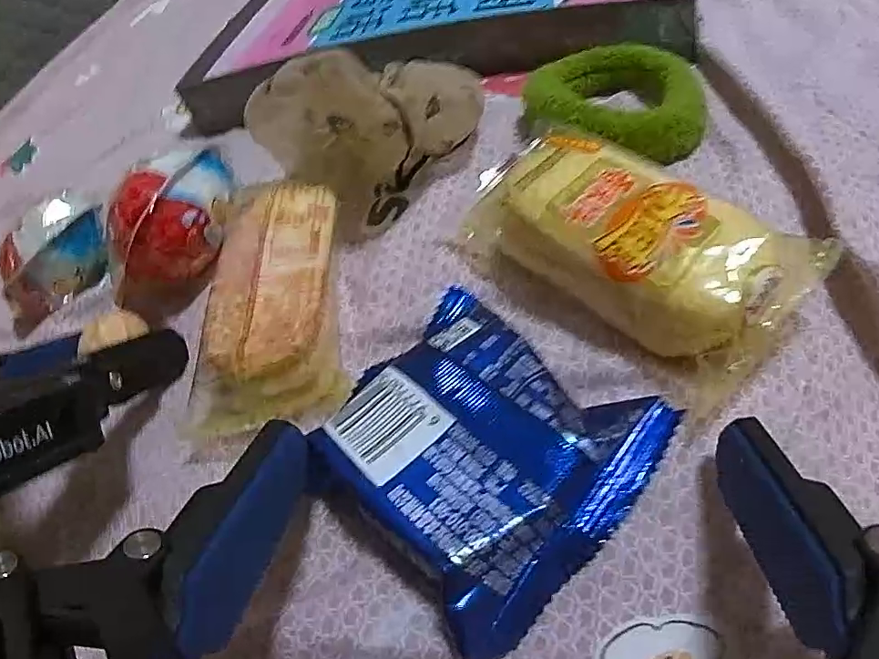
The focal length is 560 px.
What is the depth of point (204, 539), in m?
0.068
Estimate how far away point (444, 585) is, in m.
0.094
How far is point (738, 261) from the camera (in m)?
0.127
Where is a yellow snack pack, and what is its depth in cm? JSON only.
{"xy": [664, 261], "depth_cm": 13.0}
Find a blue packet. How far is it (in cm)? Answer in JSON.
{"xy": [462, 446], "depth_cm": 10.9}
